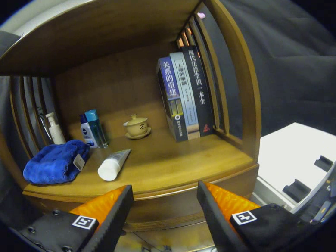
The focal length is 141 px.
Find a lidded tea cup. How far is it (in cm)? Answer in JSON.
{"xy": [137, 126], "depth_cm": 46.4}
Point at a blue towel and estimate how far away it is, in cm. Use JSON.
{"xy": [55, 164], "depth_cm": 25.1}
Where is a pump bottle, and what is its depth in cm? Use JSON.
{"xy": [55, 129], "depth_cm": 42.0}
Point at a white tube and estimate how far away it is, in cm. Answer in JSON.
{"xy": [113, 165], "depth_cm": 25.2}
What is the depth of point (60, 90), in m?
0.489
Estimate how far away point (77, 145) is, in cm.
35.4
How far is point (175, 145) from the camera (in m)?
0.359
